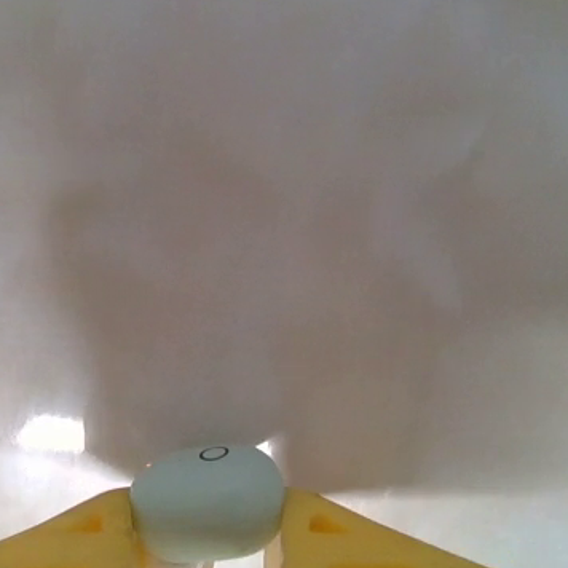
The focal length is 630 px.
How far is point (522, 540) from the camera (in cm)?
9.9
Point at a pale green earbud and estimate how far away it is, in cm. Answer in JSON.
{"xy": [208, 501], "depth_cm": 8.4}
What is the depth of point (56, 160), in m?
0.083
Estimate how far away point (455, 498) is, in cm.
9.7
